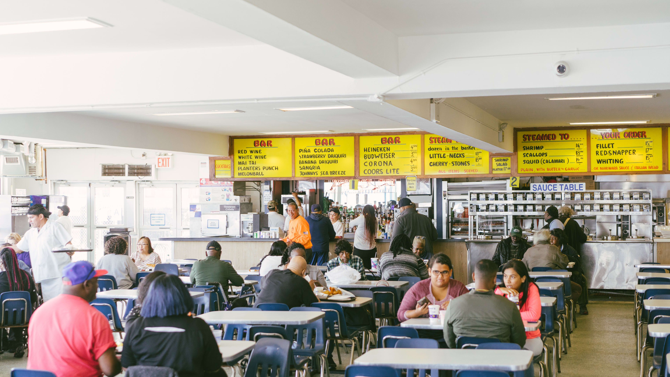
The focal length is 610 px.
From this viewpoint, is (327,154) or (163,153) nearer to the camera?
(327,154)

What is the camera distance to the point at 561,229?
31.3 feet

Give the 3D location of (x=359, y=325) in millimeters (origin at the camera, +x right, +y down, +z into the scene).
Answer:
(227, 1279, 5711)

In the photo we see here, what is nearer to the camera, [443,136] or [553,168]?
[443,136]

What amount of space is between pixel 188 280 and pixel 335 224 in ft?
12.1

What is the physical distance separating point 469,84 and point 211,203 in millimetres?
7863

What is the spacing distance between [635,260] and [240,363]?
7.52 m

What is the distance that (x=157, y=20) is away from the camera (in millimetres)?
4555

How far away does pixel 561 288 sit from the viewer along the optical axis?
635 centimetres

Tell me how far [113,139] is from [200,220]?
3.56 meters

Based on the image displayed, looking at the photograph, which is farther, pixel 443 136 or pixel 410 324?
pixel 443 136

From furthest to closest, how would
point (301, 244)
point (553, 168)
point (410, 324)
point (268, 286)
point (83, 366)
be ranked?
point (553, 168) > point (301, 244) > point (268, 286) > point (410, 324) > point (83, 366)

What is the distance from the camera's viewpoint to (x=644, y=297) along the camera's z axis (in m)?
6.00

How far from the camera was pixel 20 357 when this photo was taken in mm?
6508

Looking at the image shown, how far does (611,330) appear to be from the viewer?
762 centimetres

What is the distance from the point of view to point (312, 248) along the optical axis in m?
9.75

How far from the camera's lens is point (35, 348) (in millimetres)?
3195

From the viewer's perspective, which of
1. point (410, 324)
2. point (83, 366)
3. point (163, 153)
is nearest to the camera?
point (83, 366)

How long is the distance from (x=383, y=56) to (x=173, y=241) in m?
7.64

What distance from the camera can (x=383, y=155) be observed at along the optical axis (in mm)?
10430

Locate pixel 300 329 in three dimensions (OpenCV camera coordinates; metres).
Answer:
(-0.28, 1.12, 4.84)

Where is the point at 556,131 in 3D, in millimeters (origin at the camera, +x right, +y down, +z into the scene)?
(3640, -942, 10047)

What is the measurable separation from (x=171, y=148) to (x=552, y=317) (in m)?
6.41
